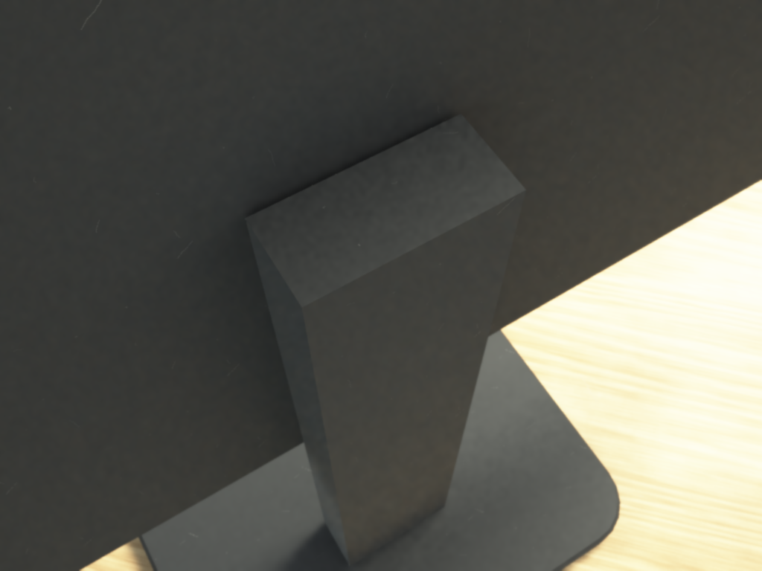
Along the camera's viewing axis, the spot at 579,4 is 18.2 cm out.
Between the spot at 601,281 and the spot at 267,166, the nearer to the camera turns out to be the spot at 267,166.
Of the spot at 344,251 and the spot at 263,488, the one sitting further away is the spot at 263,488.
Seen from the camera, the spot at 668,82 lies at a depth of 23.7 cm.
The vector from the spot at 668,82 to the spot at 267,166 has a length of 13.2 cm.
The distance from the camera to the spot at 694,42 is 22.6 cm.
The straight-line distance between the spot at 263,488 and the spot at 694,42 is 29.5 cm.
